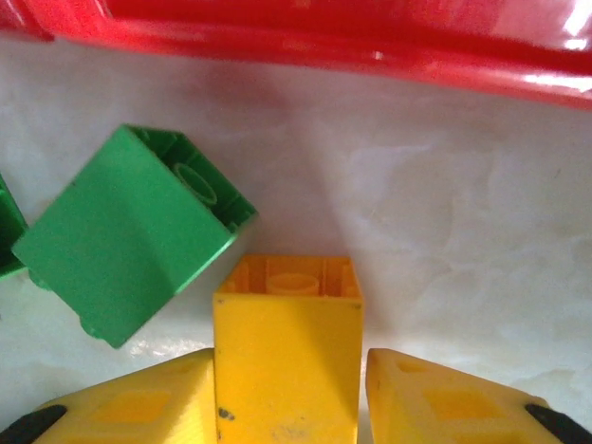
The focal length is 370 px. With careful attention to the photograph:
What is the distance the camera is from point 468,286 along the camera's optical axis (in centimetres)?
10.6

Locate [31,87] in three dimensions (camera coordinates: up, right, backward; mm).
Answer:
(38, -74, -103)

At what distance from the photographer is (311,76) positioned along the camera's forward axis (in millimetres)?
98

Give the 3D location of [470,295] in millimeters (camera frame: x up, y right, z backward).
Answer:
(-21, 50, -107)

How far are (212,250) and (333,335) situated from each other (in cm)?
3.1

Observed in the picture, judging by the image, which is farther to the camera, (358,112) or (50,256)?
(358,112)

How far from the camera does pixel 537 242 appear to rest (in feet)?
0.337

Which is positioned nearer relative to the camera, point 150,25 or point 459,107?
point 150,25

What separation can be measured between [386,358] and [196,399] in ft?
0.135

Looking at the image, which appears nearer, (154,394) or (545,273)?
(154,394)

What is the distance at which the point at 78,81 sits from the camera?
10.2 cm

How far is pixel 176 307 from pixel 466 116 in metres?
0.098

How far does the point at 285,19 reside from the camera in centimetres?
6.5

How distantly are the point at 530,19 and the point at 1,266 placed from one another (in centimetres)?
13.4

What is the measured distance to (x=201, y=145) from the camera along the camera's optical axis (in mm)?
104

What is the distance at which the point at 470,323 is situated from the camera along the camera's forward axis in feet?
0.355

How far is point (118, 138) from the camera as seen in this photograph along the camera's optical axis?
0.073 meters
